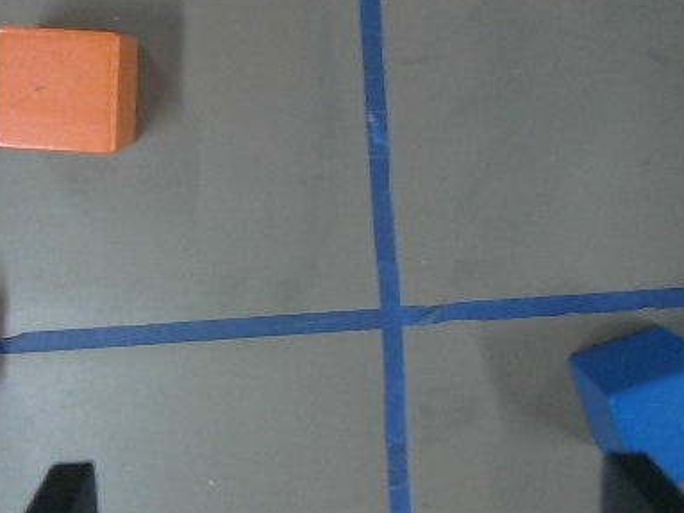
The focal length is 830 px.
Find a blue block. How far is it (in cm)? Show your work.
Pixel: (654, 392)
Edges: (633, 334), (683, 481)
Size in the image = √((683 − 633)² + (481 − 334)²) = 155 px
Physical size ≈ 6.7 cm
Distance from the camera = focal length × physical size / size in the image = 830 × 6.7 / 155 = 35.9 cm
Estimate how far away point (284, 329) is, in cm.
39.5
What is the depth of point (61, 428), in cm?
40.0
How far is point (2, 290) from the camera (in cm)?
39.1
